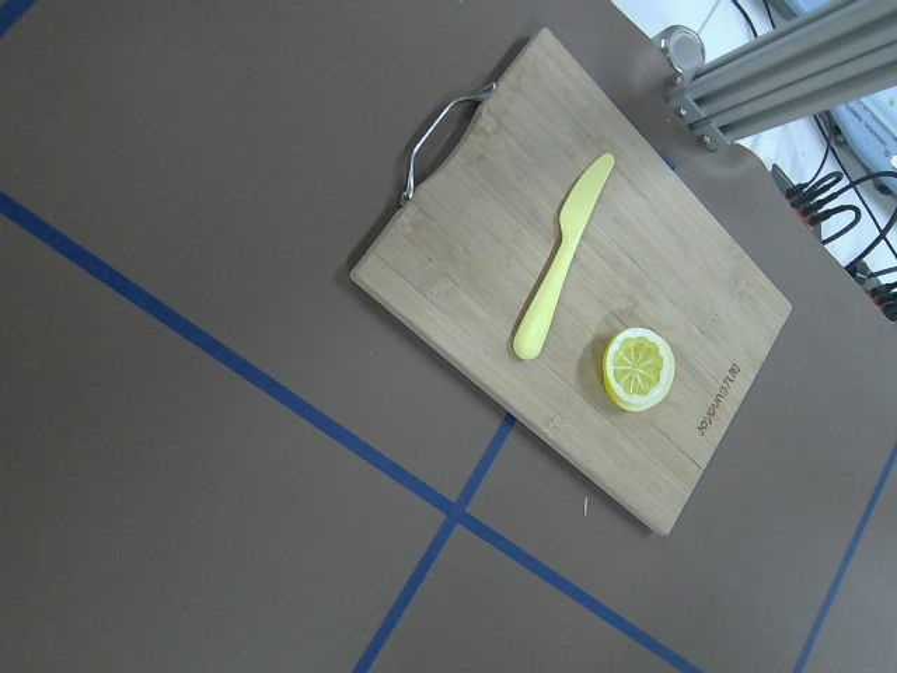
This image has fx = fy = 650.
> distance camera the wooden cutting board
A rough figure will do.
18 inches.
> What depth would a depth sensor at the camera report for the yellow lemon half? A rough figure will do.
19 inches.
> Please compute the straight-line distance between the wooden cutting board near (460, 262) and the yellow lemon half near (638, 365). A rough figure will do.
6 inches.
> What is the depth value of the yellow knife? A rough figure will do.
19 inches.
